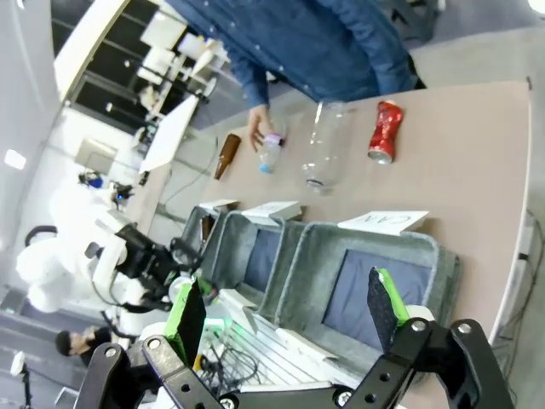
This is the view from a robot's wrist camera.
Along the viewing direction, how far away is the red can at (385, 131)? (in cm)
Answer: Close to 58.9 centimetres.
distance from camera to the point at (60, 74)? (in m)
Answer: I'd say 4.073 metres.
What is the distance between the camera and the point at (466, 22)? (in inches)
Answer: Roughly 55.2 inches from the viewpoint.
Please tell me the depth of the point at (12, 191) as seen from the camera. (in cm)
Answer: It's about 317.6 centimetres away.
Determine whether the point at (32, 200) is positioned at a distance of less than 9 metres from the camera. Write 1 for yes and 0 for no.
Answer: 1
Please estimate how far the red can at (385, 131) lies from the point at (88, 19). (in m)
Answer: Just about 6.028 metres.
